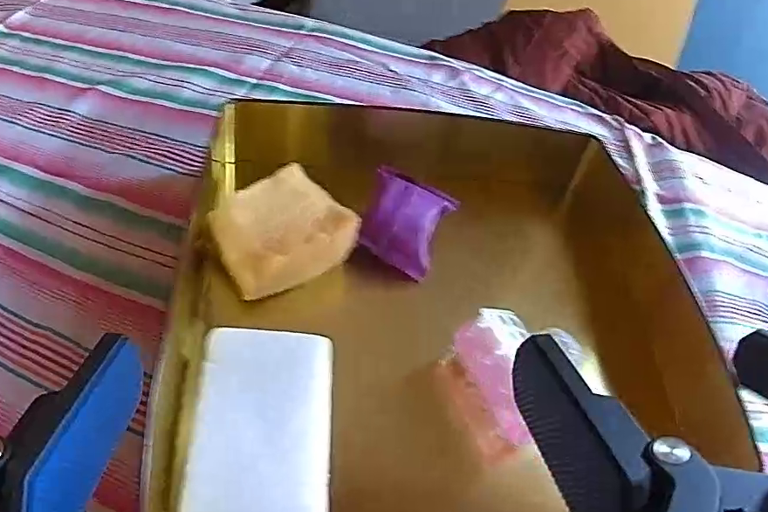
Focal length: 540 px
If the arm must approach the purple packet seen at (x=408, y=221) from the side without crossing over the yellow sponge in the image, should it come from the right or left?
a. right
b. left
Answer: a.
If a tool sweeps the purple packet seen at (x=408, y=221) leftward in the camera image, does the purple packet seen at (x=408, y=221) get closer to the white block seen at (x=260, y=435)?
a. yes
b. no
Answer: a.
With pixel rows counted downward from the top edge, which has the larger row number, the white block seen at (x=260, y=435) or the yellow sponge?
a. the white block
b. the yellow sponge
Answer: a.
